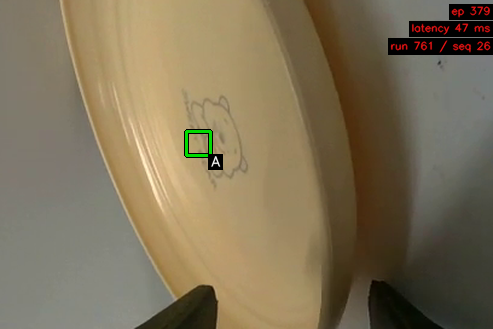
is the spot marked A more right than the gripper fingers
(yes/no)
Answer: no
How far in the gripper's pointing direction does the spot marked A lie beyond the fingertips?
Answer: Around 3.1 in forward.
